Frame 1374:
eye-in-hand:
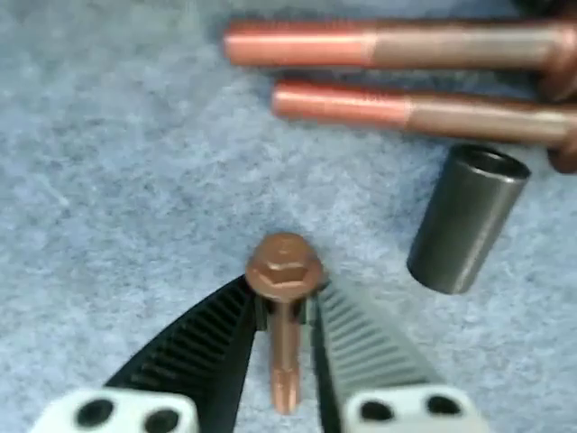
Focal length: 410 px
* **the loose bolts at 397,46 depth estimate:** 0.08 m.
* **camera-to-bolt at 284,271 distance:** 0.11 m.
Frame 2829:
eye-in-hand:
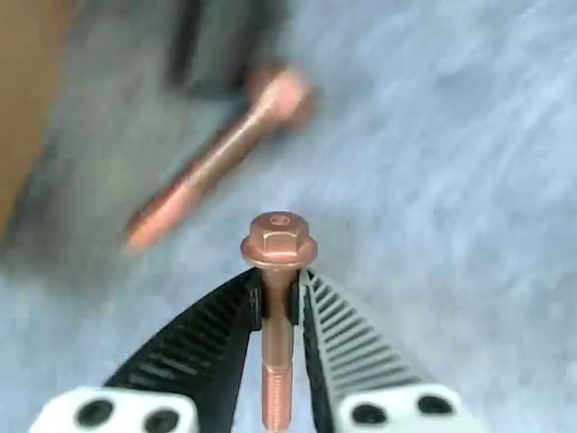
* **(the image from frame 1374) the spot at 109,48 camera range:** 0.09 m.
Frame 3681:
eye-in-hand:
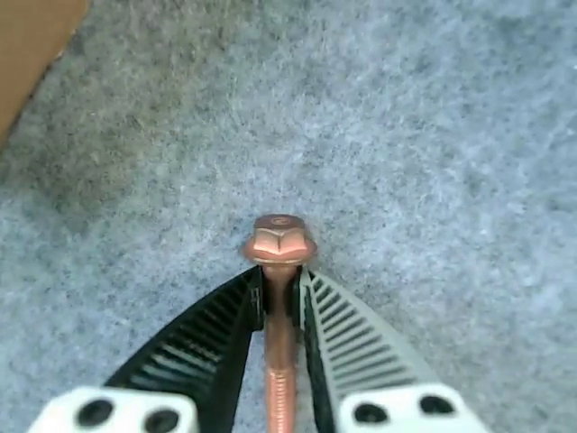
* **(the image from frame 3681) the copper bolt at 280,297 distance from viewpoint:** 0.11 m.
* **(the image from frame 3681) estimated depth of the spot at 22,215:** 0.13 m.
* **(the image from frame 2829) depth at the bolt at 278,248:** 0.11 m.
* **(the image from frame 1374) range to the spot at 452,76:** 0.09 m.
